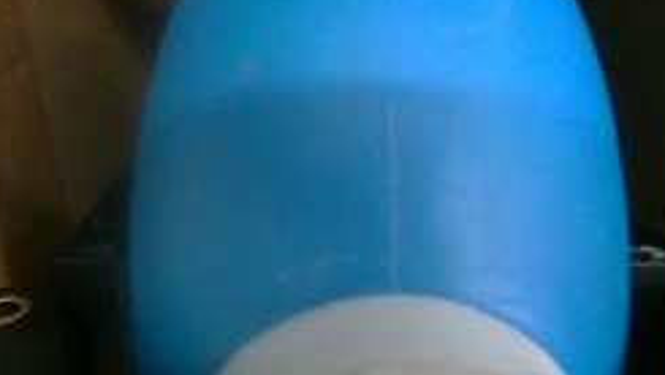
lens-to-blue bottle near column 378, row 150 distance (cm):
6.7
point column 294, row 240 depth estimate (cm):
6.8
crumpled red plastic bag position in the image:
Not in frame
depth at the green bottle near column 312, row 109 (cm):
Green bottle not found
